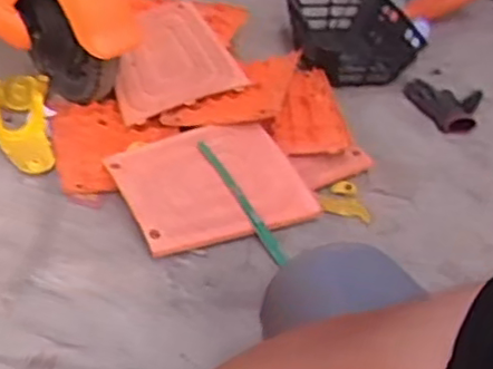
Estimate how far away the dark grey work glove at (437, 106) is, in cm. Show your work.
Endpoints: (402, 89), (479, 104)
Real size ≈ 18.1 cm
Size in pixels = √((479 - 402)² + (104 - 89)²) = 78 px
Focal length ≈ 700 px
Depth = focal length · real size / size in pixels = 700 · 18.1 / 78 = 162.4 cm
